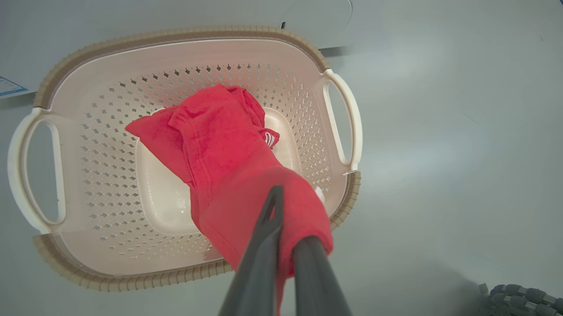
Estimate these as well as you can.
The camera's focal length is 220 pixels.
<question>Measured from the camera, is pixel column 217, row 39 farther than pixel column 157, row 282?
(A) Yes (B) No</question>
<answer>A</answer>
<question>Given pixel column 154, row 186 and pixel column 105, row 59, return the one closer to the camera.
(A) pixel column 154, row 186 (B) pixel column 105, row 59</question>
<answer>B</answer>
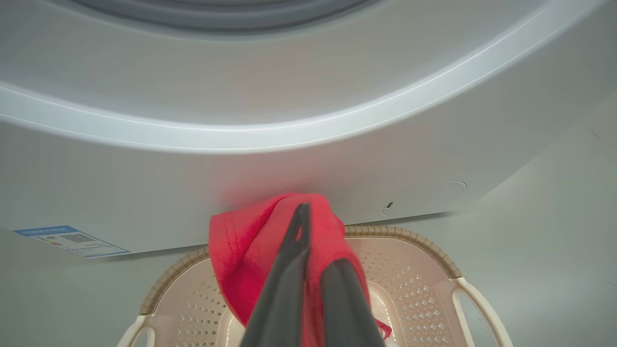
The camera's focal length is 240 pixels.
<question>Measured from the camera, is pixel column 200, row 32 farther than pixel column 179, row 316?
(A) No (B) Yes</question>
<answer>A</answer>
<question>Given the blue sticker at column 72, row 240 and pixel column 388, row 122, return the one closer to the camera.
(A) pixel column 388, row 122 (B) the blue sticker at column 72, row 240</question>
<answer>A</answer>
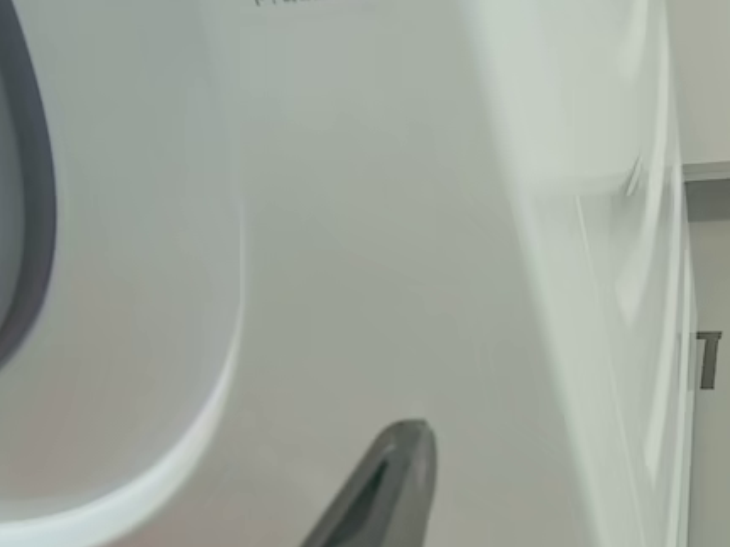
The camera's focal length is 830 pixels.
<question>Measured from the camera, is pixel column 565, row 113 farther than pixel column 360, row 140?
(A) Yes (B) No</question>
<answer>A</answer>
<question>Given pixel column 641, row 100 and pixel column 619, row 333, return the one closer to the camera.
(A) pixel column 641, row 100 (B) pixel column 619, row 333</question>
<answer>B</answer>
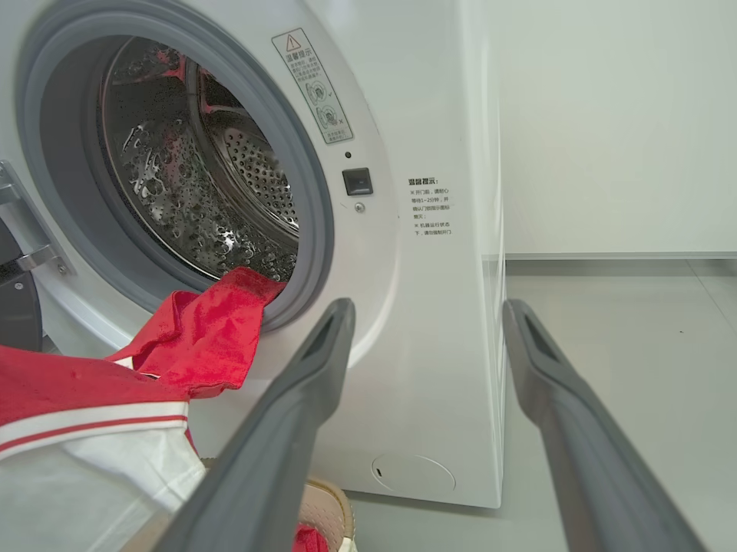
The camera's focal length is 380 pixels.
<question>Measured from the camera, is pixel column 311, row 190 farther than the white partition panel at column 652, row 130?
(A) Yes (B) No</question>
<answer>B</answer>
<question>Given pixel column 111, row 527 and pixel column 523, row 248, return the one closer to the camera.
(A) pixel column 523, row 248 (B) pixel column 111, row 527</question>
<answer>B</answer>
